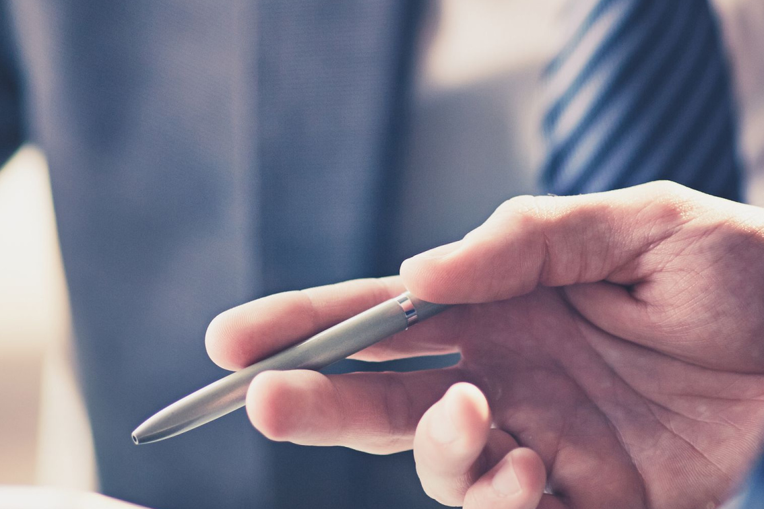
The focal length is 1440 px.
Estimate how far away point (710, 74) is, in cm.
46.6
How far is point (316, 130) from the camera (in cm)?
48.1
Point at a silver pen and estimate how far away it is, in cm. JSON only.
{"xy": [287, 359], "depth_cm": 31.4}
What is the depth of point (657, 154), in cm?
45.5
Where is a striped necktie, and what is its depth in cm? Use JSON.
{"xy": [641, 38], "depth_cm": 45.8}
